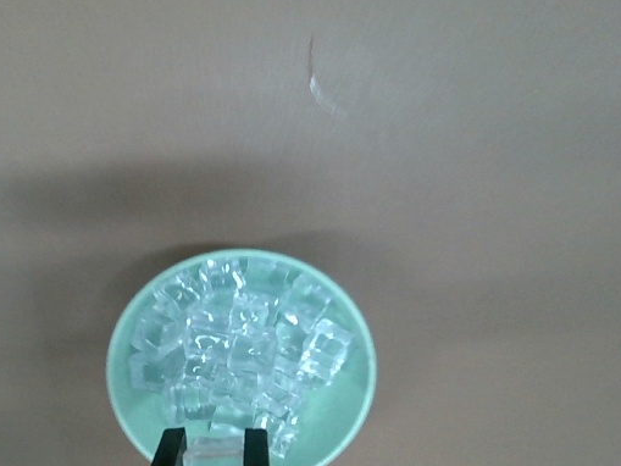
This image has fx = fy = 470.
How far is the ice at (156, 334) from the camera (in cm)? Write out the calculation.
Physical span ≈ 2.3 cm
Edges: (138, 323), (175, 347)
Span in the image = √((175 - 138)² + (347 - 323)²) = 44 px
Depth = focal length · physical span / span in the image = 470 · 2.3 / 44 = 24.6 cm
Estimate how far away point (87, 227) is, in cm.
26.6
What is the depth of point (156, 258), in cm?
27.2
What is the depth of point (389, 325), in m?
0.285
